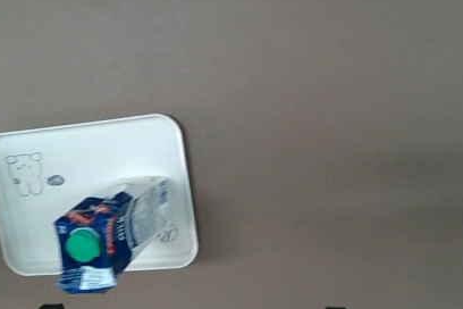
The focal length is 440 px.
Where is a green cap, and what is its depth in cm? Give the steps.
Pixel: (83, 242)
Opposite edges: (71, 233), (95, 257)
Size in pixels = √((95 − 71)² + (257 − 233)²) = 34 px
Physical size ≈ 3.3 cm
Distance from the camera = focal length × physical size ÷ size in pixels = 440 × 3.3 ÷ 34 = 42.7 cm
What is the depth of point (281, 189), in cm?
59.1
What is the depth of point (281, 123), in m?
0.574
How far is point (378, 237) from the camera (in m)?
0.581
